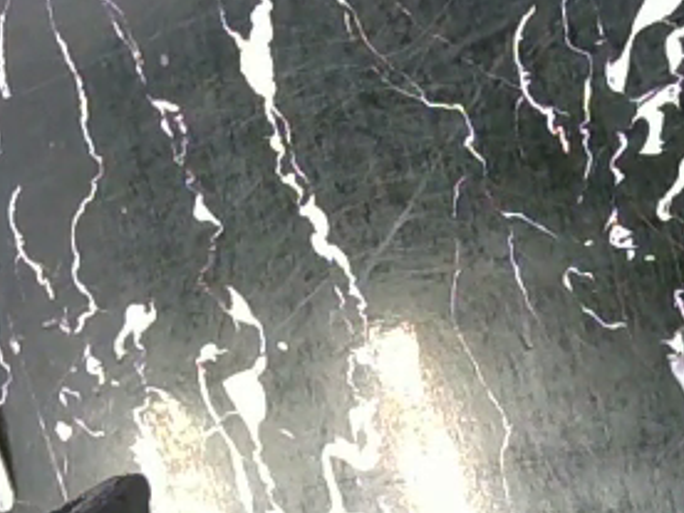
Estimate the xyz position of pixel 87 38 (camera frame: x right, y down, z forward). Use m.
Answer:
(-0.083, -0.070, 0.338)

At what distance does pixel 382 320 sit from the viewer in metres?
0.303

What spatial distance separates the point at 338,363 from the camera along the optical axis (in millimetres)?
311

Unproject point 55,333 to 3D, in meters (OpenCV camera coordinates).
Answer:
(-0.102, 0.028, 0.356)

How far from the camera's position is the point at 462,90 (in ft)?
0.938

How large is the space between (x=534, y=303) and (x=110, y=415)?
0.527 feet

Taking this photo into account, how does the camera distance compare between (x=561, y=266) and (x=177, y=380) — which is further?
(x=177, y=380)

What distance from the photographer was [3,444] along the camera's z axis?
373mm

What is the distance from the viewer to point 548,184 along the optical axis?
27.8cm

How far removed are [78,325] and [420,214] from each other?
0.444 ft

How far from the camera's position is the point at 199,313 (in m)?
0.331

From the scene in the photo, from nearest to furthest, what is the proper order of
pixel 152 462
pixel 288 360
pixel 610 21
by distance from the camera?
pixel 610 21 → pixel 288 360 → pixel 152 462

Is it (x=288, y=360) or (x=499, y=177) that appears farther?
(x=288, y=360)

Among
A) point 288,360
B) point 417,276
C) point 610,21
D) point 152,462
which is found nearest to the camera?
point 610,21

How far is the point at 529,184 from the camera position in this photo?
0.919 ft

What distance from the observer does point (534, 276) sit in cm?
28.2

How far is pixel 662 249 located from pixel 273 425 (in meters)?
0.138

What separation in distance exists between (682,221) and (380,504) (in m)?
0.130

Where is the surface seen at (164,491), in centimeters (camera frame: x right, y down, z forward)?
(-6.3, 8.4, 34.4)

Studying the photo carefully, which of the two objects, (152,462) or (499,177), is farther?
(152,462)

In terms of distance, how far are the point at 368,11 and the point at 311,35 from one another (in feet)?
0.065

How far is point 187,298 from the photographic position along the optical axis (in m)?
0.332

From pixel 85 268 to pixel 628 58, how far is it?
19.4 centimetres
